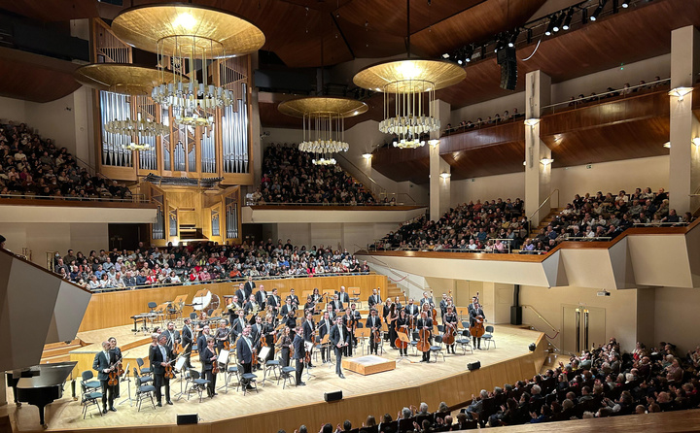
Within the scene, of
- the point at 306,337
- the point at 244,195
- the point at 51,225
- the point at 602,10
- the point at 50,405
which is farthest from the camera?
the point at 244,195

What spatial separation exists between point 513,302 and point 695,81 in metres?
8.48

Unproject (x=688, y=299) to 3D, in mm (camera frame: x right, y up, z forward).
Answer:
(8338, -2046, 12281)

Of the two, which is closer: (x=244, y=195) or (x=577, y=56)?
(x=577, y=56)

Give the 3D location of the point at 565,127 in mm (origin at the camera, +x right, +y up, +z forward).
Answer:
(6392, 2640, 14812)

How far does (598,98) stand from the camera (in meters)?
14.8

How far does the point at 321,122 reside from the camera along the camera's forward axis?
23391 millimetres

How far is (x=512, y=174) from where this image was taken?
749 inches

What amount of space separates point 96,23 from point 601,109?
15.5m

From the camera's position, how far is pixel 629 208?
12.9 m

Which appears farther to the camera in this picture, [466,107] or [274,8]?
[466,107]

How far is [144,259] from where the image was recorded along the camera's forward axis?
15234 mm

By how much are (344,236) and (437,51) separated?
8543mm

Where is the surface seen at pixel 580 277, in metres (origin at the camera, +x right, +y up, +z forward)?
(5.85, -1.54, 12.65)

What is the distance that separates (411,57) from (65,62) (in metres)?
11.4

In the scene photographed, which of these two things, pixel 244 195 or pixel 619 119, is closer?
pixel 619 119

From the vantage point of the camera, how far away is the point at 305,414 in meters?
8.55

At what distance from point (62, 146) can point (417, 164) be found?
13.1 metres

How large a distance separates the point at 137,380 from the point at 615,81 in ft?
49.5

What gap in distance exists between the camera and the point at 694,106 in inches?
460

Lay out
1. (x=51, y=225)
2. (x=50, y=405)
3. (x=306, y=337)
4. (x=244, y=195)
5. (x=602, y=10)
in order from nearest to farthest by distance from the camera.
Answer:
(x=50, y=405)
(x=306, y=337)
(x=602, y=10)
(x=51, y=225)
(x=244, y=195)

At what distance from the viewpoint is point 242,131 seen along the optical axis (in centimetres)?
1956

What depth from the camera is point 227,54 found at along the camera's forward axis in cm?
897
